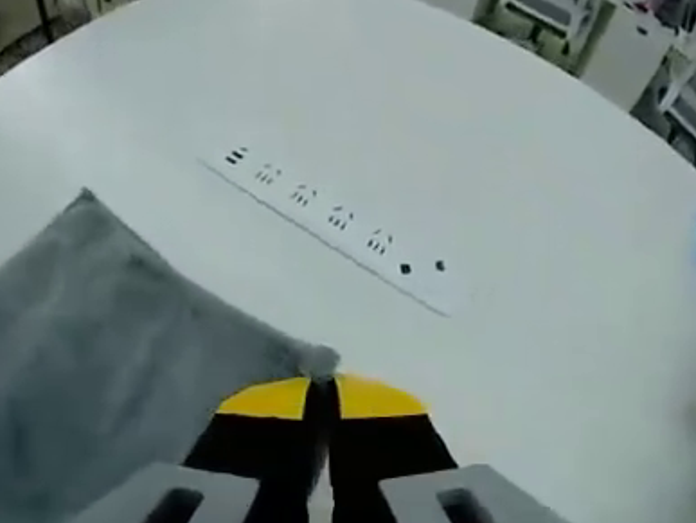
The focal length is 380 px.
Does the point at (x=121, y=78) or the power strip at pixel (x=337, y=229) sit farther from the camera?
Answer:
Farther: the point at (x=121, y=78)
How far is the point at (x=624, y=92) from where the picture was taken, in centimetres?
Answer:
It's 176.0 centimetres away.
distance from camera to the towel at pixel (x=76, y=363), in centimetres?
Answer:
About 23.3 centimetres from the camera.
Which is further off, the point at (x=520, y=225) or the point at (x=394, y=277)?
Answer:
The point at (x=520, y=225) is the more distant one.
